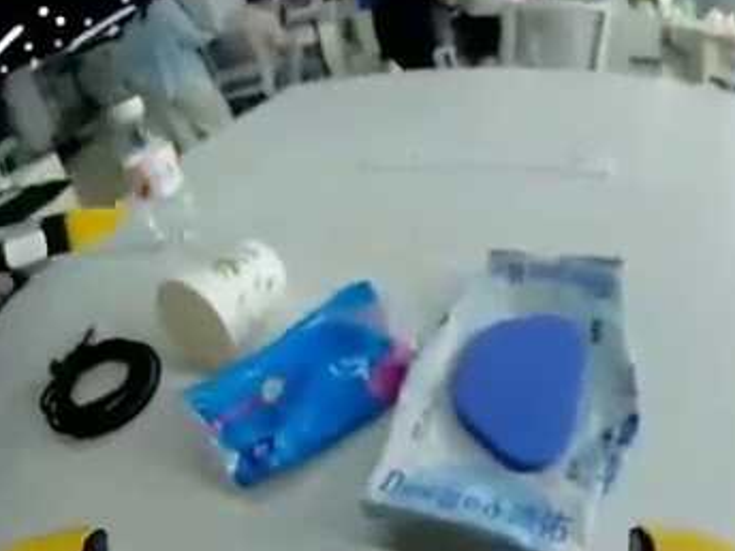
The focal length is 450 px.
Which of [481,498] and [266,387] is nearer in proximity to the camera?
[481,498]

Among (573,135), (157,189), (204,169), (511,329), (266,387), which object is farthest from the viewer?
(204,169)

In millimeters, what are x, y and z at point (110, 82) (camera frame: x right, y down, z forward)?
(-2982, -2392, 4384)

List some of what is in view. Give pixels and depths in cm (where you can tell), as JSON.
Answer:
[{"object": "flat white strip", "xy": [483, 165], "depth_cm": 49.9}, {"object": "coiled black cable", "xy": [99, 383]}, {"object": "blue packet", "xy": [302, 383], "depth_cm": 24.7}, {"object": "tipped paper cup", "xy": [223, 300], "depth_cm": 28.4}, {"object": "bottle", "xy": [152, 176], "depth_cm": 44.0}, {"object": "wipes pack", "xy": [466, 470], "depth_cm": 19.6}]

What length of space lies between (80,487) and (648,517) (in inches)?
13.46

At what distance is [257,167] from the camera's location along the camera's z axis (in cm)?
64.5

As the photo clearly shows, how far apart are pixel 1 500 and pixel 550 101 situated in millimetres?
882

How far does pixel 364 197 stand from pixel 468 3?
2325 millimetres

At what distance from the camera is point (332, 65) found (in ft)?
11.47

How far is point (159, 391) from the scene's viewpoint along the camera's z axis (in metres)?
0.30

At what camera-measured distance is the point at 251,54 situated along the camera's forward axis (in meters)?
2.59

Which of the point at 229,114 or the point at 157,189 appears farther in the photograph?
the point at 229,114

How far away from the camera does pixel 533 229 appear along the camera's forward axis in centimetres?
37.4

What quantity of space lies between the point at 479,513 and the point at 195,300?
0.21m

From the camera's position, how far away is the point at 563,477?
18.3 cm

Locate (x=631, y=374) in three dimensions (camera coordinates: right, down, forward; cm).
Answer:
(14.9, 5.1, 22.0)

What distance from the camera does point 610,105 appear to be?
64.4cm

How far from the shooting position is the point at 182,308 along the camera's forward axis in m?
0.29
